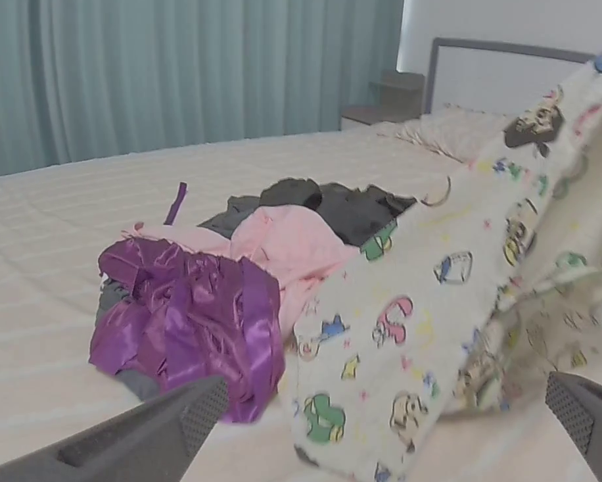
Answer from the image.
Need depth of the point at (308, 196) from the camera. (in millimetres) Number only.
578

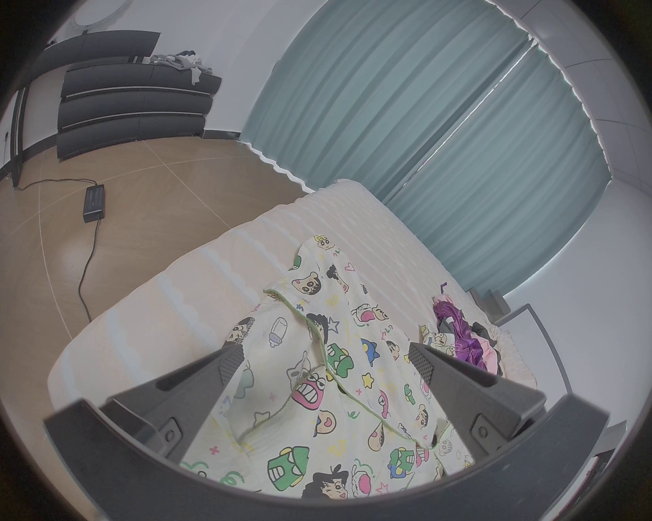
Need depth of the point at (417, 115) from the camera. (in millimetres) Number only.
1006

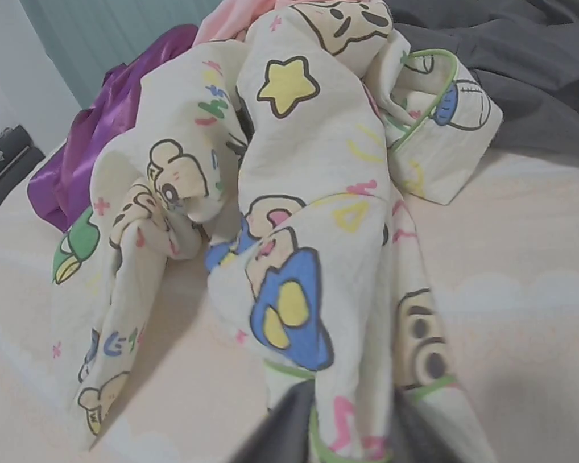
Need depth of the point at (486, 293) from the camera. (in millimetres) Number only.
85

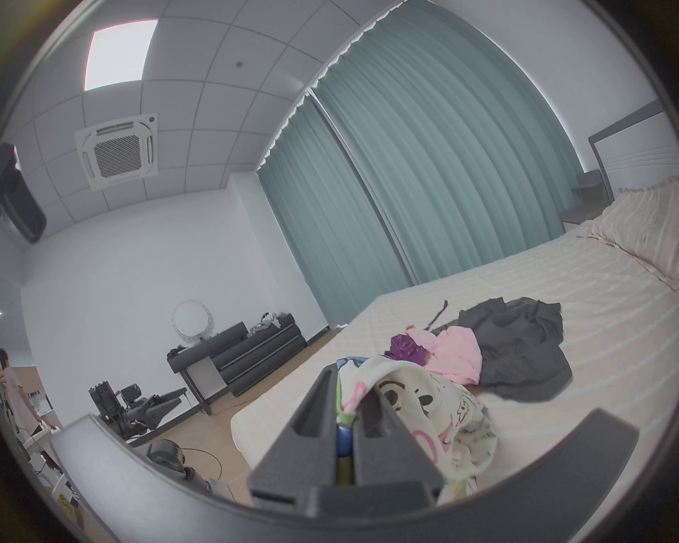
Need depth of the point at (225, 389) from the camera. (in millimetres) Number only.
1819

